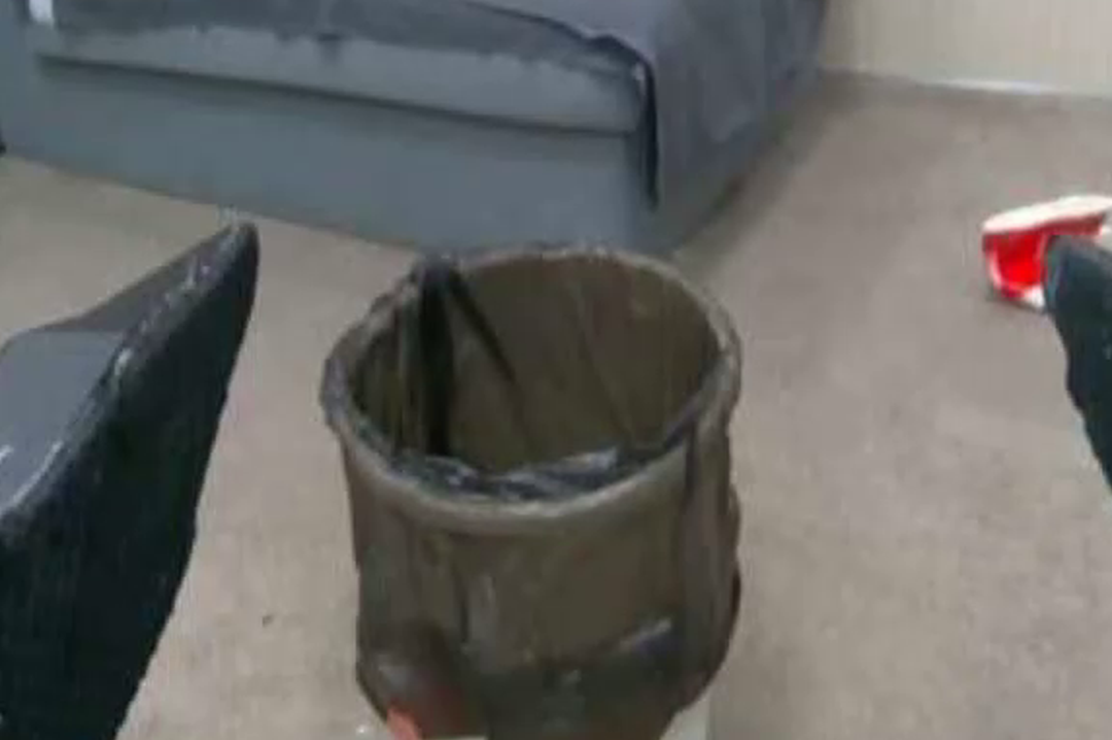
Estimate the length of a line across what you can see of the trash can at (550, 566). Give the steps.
True size ~ 22.2 cm
Endpoints: (356, 566), (735, 566)
Apparent size = 735 - 356 = 379 px
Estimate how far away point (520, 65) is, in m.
1.15
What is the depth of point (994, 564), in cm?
80.1
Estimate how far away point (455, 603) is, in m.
0.51
